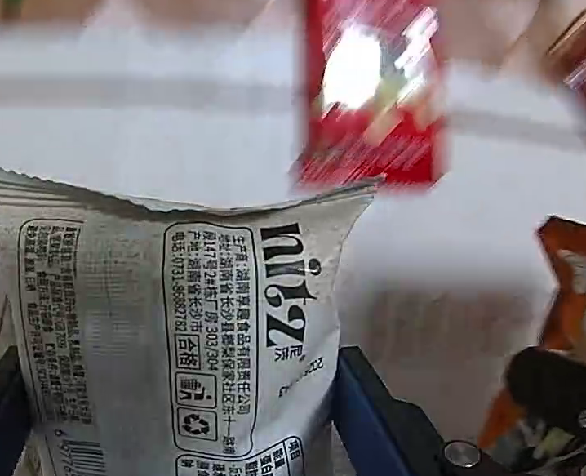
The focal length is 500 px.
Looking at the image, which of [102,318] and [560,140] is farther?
[560,140]

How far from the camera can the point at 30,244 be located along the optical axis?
0.268ft

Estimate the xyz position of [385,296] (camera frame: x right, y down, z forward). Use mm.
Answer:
(36, 22, 190)

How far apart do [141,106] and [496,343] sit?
175mm

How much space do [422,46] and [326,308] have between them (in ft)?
0.448

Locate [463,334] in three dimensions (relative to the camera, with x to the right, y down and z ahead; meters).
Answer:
(0.073, 0.040, 0.202)

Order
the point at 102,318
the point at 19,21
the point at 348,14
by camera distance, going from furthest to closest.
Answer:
the point at 348,14 > the point at 19,21 > the point at 102,318

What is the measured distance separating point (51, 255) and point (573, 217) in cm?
22.4

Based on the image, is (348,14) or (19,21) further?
(348,14)

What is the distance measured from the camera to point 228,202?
0.170 meters

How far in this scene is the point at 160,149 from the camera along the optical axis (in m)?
0.162

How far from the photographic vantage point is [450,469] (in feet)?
0.240

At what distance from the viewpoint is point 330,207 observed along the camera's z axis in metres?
0.093

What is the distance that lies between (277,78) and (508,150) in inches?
4.16

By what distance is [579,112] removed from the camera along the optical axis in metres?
0.216

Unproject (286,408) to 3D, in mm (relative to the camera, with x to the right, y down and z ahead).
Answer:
(0, 34, 96)

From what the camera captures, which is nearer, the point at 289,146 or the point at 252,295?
the point at 252,295

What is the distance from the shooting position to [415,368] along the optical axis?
19.7cm

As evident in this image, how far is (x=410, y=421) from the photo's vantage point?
8.5 cm

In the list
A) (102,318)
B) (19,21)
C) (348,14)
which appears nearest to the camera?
(102,318)

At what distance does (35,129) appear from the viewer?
0.150m

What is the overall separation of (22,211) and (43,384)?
0.111ft

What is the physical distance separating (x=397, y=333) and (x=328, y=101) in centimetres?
9.2
